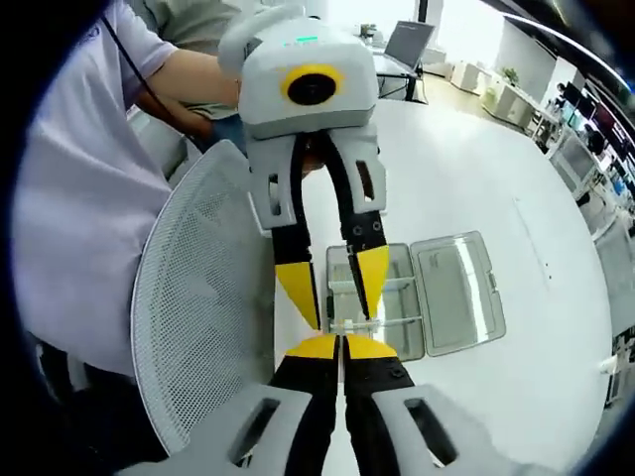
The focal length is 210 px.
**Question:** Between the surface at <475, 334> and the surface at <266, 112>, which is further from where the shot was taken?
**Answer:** The surface at <475, 334>, by depth.

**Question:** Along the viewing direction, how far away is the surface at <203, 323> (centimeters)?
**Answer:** 21.1 centimetres from the camera.

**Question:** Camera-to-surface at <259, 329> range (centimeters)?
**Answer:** Looks like 28.0 centimetres.

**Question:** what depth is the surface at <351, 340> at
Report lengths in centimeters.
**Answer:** Estimated at 9.6 centimetres.

